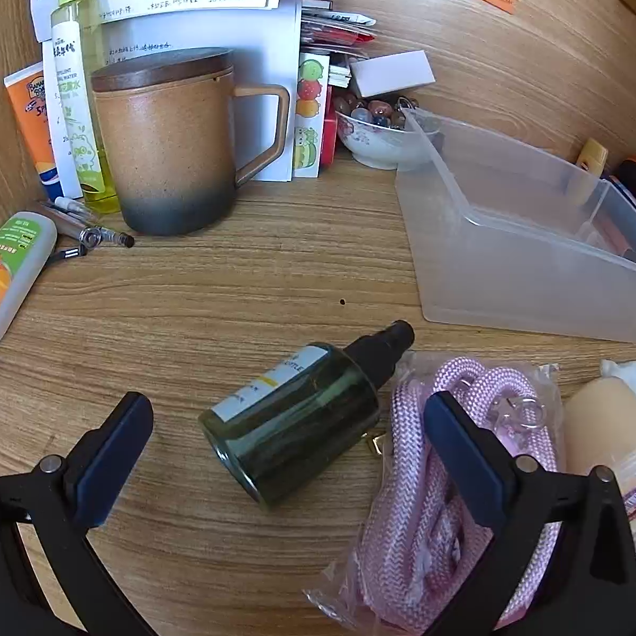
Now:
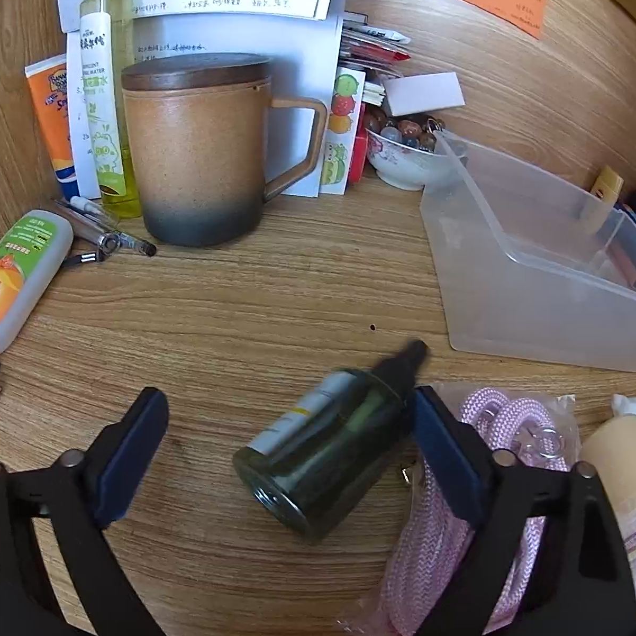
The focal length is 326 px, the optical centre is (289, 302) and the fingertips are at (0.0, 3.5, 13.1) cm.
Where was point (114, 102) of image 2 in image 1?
[87, 104]
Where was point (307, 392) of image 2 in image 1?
[275, 366]
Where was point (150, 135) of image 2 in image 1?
[119, 131]
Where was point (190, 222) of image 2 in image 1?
[163, 211]
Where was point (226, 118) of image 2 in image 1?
[190, 109]
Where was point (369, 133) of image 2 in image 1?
[339, 115]
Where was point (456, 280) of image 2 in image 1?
[430, 252]
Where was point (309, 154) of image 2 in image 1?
[276, 139]
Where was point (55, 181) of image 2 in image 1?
[40, 184]
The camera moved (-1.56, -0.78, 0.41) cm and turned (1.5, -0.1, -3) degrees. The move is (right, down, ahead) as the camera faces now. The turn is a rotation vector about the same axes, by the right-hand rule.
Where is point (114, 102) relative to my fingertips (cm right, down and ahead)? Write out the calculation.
Same point in image 1: (87, 104)
Lens distortion: too large to triangulate
Depth by eye: about 15.5 cm
Right of the camera: about -11.1 cm
Down from the camera: about -12.6 cm
From the fingertips = (right, down, depth) - fingertips = (-11.1, -12.6, 15.5) - (0.0, 3.5, 13.1) = (-11.1, -16.1, 2.4) cm
Between the fingers? no
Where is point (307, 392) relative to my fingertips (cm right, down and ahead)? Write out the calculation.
Same point in image 1: (275, 366)
Lens distortion: small
Without the rotation = (275, 366) rotated by (-1.5, 0.1, 3) degrees = (272, 374)
Parallax in x = 272 - 307 = -35 px
Pixels from centre = 272 - 289 = -17 px
Depth = (focal length * move right - pixels from centre * move ahead) / parallax = (326 * (-1.56) - (-17) * 0.41) / (-35) = (-508.56 - (-6.97)) / (-35) = -501.59 / (-35) = 14.3 cm
Right of the camera: about 0.8 cm
Down from the camera: about 4.1 cm
From the fingertips = (right, down, depth) - fingertips = (0.8, 4.1, 14.3) - (0.0, 3.5, 13.1) = (0.8, 0.6, 1.2) cm
Between the fingers? maybe
